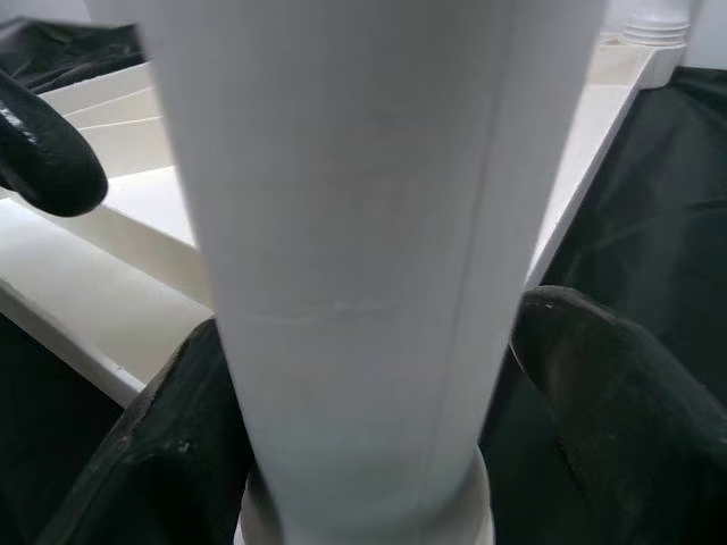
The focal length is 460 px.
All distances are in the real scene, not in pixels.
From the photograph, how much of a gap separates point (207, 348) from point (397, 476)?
0.033 m

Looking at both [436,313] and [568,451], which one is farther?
[568,451]

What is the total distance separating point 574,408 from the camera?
72mm

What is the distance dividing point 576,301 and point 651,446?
29mm

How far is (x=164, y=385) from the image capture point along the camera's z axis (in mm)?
64

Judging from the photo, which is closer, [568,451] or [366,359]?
[366,359]

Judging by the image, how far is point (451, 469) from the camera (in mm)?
65

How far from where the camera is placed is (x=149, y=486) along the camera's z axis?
55mm

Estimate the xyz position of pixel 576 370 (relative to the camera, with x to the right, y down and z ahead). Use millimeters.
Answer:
(34, 17, 73)

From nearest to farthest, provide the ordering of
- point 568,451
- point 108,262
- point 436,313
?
point 436,313 < point 568,451 < point 108,262

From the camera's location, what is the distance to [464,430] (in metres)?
0.064

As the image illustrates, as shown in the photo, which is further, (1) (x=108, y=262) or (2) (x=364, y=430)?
(1) (x=108, y=262)

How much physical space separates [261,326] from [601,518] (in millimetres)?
55

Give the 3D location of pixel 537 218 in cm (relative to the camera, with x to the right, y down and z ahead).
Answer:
(2.2, -0.6, 5.8)

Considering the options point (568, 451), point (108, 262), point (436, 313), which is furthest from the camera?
point (108, 262)

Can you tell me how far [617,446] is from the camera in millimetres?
63

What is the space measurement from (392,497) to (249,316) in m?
0.033

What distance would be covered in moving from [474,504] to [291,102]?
6.9cm

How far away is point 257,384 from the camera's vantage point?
2.34 inches

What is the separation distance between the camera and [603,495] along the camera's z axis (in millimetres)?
64

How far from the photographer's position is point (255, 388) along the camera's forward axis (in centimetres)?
6.0

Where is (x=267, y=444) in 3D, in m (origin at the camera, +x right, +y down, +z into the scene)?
(-0.013, 0.025, 0.064)

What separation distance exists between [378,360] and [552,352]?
0.041 m
